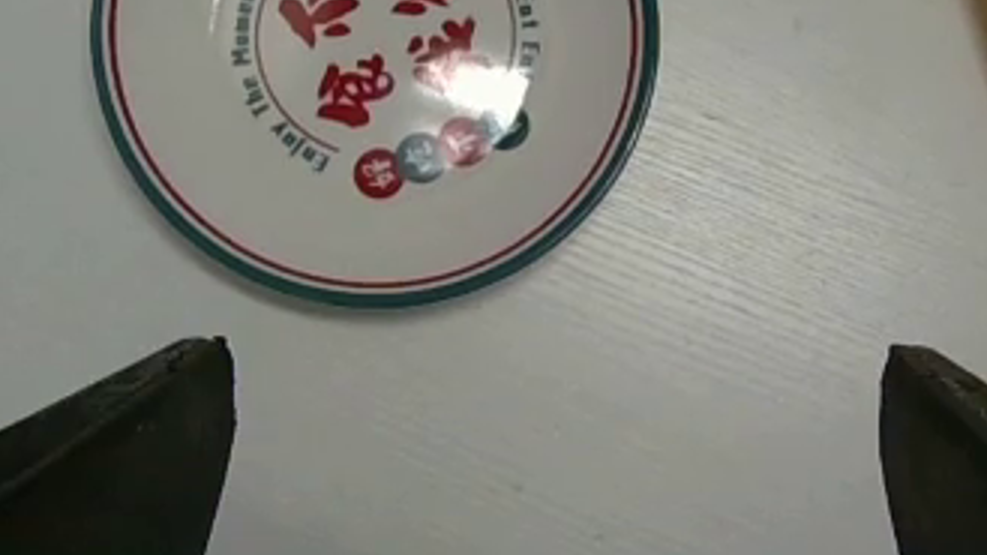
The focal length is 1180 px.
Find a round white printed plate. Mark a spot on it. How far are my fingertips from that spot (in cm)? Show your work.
Where the fingertips would meet: pixel (549, 372), depth ~ 14.9 cm
Round white printed plate: pixel (379, 31), depth ~ 44.1 cm
Forward = object depth - fingertip depth = 44.1 - 14.9 = 29.2 cm
Right of the fingertips ~ -7.4 cm
Down from the fingertips ~ -9.4 cm
Distance = sqrt(forward**2 + right**2 + down**2) = sqrt(29.2**2 + (-7.4)**2 + (-9.4)**2) = 31.6 cm
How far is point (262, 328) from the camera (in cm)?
42.6
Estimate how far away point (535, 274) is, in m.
0.438
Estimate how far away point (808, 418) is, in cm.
44.2
